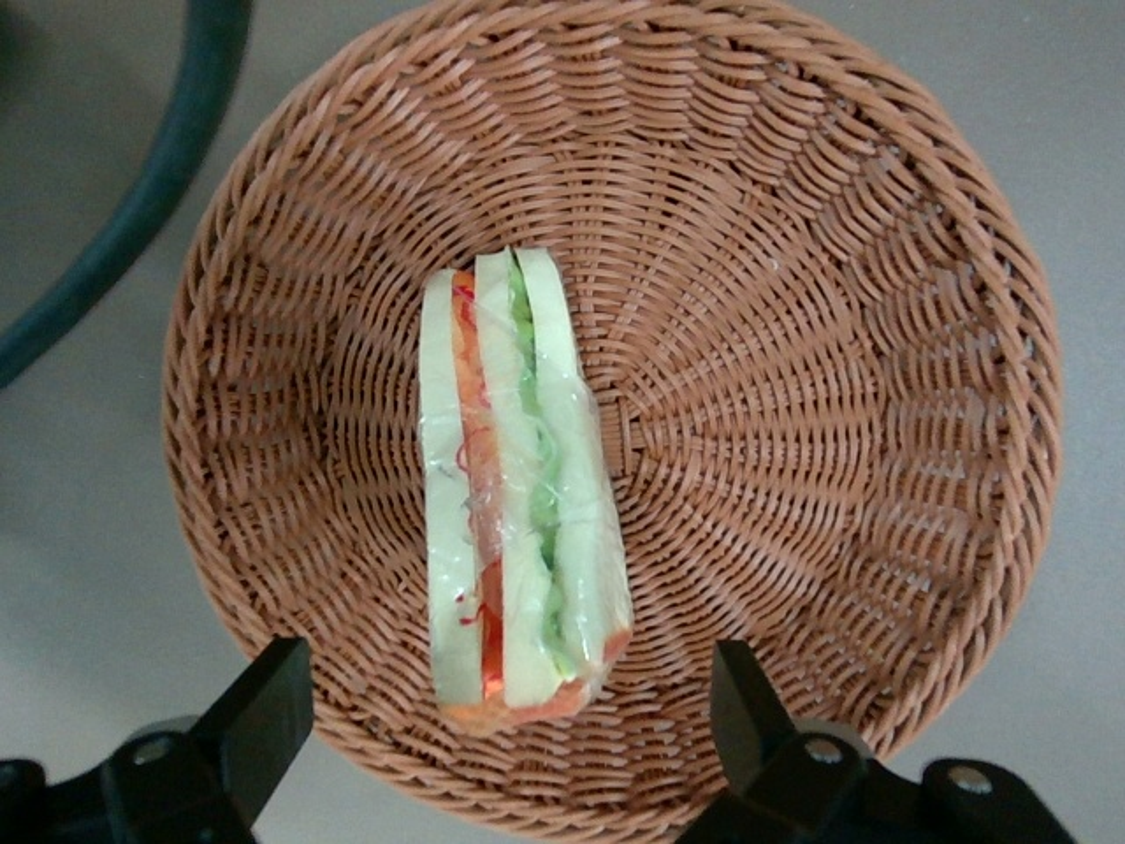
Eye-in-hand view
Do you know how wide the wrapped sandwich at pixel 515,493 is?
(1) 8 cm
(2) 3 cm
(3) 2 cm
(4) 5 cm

4

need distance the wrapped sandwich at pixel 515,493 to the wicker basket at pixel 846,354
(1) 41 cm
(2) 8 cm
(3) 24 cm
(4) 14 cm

4

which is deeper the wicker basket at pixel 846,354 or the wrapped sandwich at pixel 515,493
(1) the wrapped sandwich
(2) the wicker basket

2

